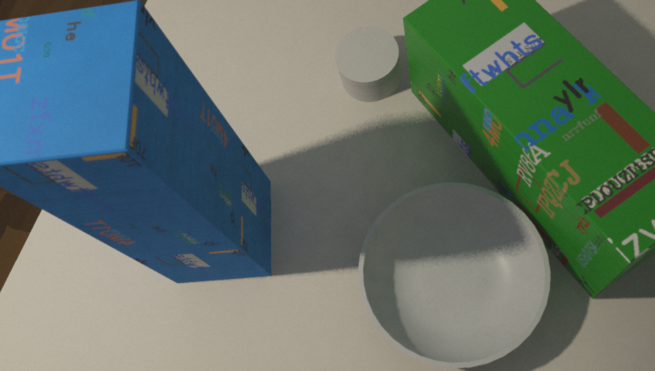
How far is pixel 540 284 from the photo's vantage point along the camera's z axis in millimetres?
388

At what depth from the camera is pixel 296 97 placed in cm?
49.1

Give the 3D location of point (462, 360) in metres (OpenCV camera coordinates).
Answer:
(0.078, 0.102, 0.381)

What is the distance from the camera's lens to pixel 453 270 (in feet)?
1.379

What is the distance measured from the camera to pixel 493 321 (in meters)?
0.403

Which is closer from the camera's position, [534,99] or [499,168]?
[534,99]

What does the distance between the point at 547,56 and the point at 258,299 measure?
23.8cm

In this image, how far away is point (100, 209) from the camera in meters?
0.307

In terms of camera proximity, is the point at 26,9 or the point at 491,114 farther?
the point at 26,9

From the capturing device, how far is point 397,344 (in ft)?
1.260

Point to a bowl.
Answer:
(454,275)

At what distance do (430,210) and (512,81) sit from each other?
104 millimetres

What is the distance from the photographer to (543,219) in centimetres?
39.2

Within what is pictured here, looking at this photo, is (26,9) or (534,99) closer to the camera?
(534,99)

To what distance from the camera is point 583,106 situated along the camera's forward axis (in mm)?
350

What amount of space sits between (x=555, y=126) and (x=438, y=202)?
9.9 cm

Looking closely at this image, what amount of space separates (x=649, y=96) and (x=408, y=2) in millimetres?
185

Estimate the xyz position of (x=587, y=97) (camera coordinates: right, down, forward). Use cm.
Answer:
(14.0, -4.7, 35.1)
